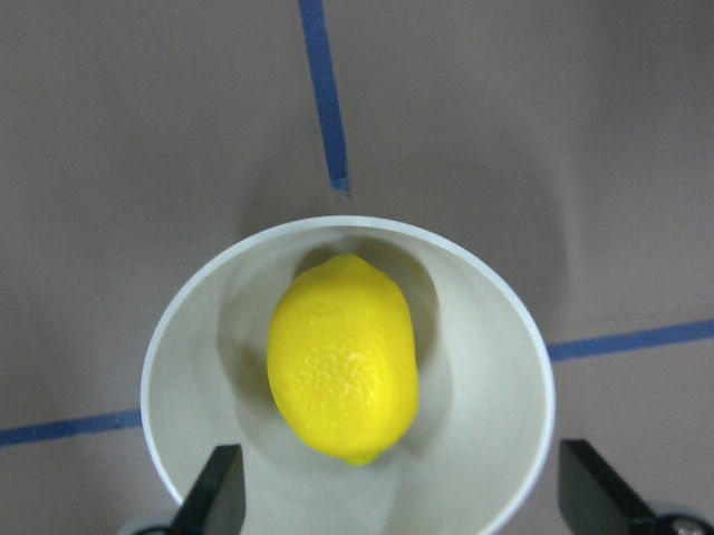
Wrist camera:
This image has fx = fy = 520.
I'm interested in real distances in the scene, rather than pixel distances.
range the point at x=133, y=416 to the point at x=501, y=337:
19 centimetres.
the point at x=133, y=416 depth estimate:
27 centimetres.
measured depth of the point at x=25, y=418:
27 centimetres.
